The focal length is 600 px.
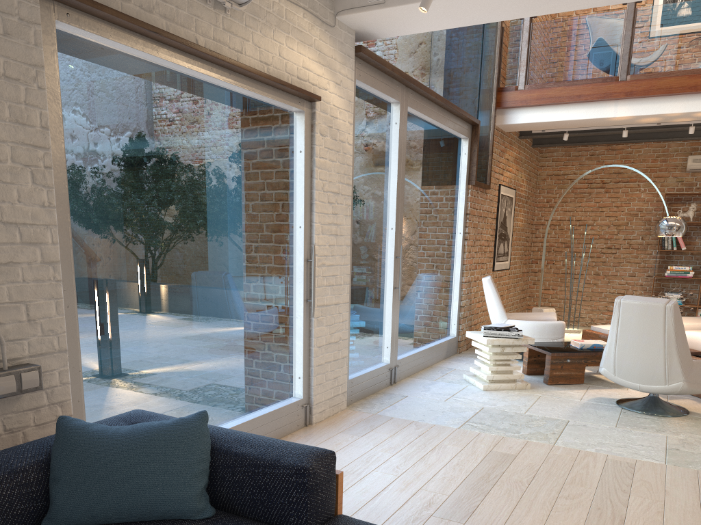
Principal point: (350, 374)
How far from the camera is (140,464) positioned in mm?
2034

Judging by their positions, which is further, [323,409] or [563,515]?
[323,409]

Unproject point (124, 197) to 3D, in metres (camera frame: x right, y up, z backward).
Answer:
(-1.08, 0.84, -2.85)

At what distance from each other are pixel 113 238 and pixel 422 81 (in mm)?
5328

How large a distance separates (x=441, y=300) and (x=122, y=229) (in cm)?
464

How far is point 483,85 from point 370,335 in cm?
369

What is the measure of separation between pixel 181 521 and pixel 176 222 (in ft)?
5.78

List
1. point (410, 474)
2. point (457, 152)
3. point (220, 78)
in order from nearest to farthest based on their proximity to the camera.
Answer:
1. point (220, 78)
2. point (410, 474)
3. point (457, 152)

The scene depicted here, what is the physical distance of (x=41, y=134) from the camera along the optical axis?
2.35m

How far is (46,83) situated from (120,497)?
1681 millimetres

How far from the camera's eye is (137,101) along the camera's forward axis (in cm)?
285

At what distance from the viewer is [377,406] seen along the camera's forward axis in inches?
200

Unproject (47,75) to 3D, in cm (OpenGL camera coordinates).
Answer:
(-121, 119, -237)

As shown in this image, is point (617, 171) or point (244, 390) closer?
point (244, 390)

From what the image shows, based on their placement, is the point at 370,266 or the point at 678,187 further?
the point at 678,187

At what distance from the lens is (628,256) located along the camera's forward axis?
982cm

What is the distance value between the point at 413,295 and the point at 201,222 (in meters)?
3.25

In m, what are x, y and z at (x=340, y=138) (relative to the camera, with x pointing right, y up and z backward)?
(-0.07, 1.71, -4.34)

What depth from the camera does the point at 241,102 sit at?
3.50m

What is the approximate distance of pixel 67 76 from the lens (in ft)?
8.26

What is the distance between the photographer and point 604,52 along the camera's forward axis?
6941 millimetres

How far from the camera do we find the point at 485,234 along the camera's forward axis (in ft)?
25.9

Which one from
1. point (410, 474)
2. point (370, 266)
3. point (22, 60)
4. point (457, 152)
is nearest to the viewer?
point (22, 60)
